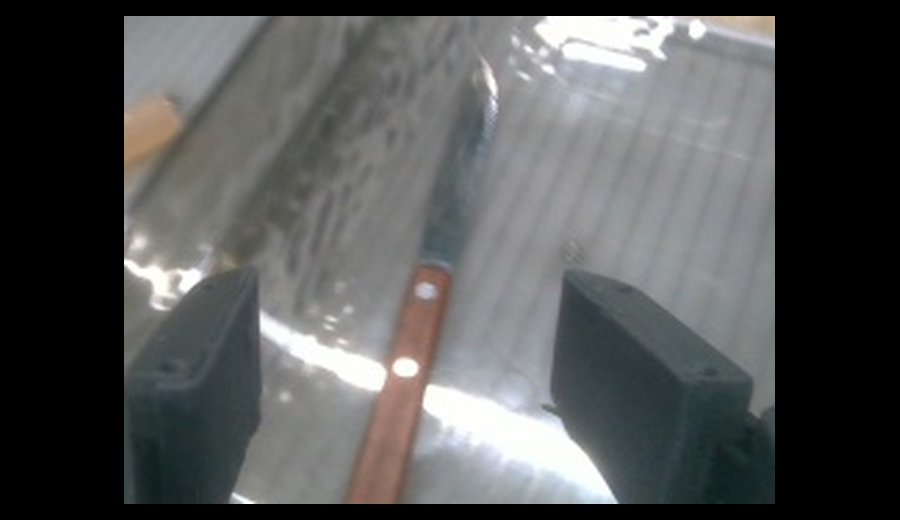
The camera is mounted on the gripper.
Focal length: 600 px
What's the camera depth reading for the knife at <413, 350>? roughly 19.9 cm
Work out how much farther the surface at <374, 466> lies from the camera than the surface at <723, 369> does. roughly 10.6 cm
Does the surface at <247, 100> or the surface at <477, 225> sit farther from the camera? the surface at <477, 225>
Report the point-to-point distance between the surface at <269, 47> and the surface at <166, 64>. roughly 11.9 cm
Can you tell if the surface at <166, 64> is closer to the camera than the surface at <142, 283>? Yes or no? no
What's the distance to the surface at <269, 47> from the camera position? roughly 17.3 cm
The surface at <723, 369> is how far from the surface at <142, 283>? roughly 13.8 cm
